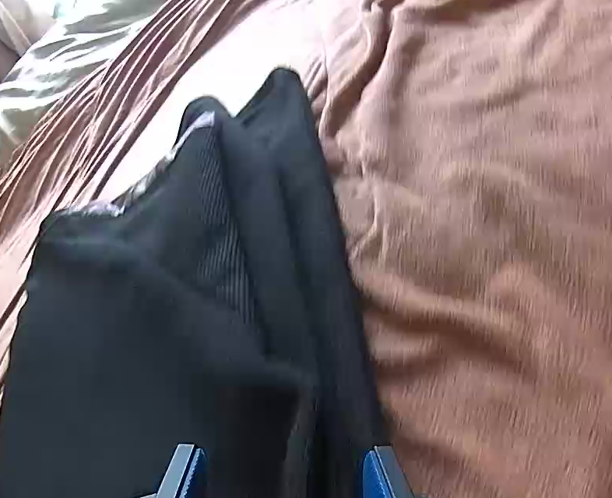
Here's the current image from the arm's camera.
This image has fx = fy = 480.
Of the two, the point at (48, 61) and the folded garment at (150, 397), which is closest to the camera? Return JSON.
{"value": "folded garment at (150, 397)"}
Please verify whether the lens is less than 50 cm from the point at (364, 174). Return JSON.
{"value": true}
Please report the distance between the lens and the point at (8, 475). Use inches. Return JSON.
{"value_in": 10.0}
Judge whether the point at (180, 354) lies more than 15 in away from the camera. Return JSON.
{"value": false}
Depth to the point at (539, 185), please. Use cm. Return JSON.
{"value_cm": 19.7}
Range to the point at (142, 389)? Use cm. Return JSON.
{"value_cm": 22.9}
